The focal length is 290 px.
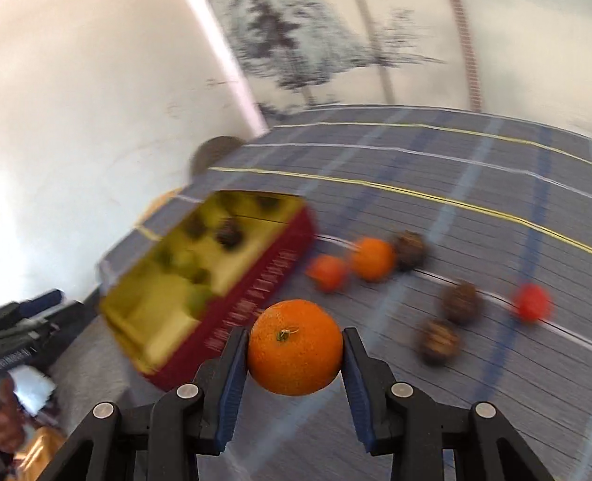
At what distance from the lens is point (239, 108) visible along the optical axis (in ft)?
5.920

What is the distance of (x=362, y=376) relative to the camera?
0.080 m

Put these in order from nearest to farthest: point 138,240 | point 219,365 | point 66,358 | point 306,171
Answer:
point 219,365
point 306,171
point 138,240
point 66,358

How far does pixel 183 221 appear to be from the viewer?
14.83 inches

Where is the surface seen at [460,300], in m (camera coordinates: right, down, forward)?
(0.118, 0.041, 0.181)

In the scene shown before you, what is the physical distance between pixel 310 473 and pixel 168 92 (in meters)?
1.865

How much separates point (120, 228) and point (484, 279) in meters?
1.804

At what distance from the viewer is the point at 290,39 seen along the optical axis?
47.37 inches

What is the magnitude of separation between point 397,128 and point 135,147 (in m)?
1.520

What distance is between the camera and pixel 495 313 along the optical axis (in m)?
0.179

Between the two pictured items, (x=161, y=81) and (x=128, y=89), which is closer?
(x=128, y=89)

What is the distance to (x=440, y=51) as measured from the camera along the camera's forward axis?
27.59 inches

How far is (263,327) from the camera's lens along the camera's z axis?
0.105 metres

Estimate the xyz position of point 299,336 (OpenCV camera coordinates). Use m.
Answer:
(0.001, 0.034, 0.099)

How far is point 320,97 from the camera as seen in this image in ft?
4.522

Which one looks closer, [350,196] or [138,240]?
[350,196]

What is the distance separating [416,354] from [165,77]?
6.076 ft

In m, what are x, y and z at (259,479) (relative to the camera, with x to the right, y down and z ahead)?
(-0.024, 0.158, 0.143)

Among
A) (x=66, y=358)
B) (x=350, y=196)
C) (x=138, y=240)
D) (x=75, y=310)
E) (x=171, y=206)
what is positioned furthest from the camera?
(x=66, y=358)

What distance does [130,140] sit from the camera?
55.78 inches

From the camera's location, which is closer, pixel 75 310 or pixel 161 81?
pixel 75 310

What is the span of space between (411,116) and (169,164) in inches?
59.56

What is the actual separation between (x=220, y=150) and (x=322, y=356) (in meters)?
1.798
